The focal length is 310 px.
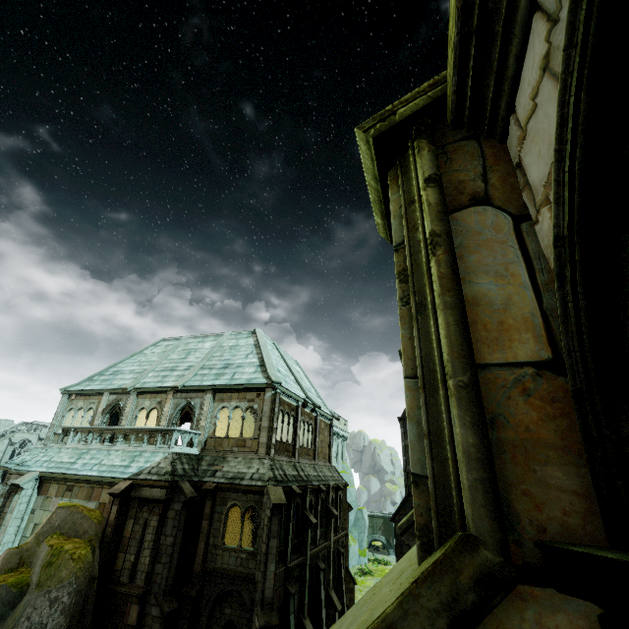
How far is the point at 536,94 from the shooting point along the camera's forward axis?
4.19 ft

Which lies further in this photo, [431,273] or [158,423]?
[158,423]

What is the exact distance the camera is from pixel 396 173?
1.98m

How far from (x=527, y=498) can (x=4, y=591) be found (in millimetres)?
18101

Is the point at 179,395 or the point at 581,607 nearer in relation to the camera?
the point at 581,607

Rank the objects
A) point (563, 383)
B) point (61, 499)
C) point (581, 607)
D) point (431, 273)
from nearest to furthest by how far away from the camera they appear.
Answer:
point (581, 607)
point (563, 383)
point (431, 273)
point (61, 499)

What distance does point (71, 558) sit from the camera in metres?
12.0

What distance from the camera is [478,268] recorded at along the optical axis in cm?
142

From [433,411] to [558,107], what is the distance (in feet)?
3.58

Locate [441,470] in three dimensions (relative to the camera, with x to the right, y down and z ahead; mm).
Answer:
(481, 589, 1188)

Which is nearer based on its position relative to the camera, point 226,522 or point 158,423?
point 226,522

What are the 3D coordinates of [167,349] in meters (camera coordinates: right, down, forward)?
(-13.02, 3.09, 27.86)

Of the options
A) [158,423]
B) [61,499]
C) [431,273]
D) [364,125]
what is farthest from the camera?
[158,423]

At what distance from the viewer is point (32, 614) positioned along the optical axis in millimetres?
10828

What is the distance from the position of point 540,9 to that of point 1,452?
197 feet

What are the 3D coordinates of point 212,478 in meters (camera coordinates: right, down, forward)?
(-5.50, 8.85, 17.00)

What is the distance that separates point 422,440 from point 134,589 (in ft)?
61.6

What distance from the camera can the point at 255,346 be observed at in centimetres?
2445

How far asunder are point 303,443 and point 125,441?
12.1 metres

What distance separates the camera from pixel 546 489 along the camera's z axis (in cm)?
101

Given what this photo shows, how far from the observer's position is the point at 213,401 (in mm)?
20453

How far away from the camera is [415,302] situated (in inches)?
60.0

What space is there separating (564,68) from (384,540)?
55.9 meters
